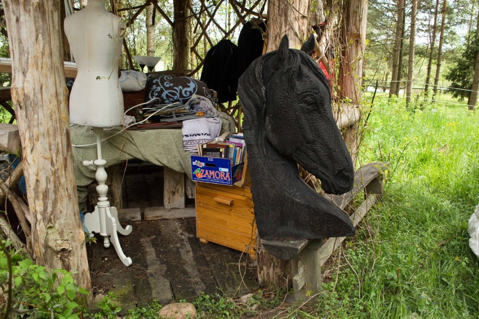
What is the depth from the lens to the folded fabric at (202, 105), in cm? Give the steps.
Opposite edges: (187, 102), (219, 116)
Physical size across the line of sight ≈ 35.3 cm
Size in the image = √((219 − 187)² + (116 − 102)²) = 35 px
Focal length ≈ 370 px
Distance = focal length × physical size / size in the image = 370 × 35.3 / 35 = 373.2 cm
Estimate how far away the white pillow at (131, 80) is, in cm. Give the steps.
Opposite edges: (118, 80), (147, 80)
Physical size across the line of sight ≈ 27.3 cm
Size in the image = 147 − 118 = 29 px
Distance = focal length × physical size / size in the image = 370 × 27.3 / 29 = 348.3 cm
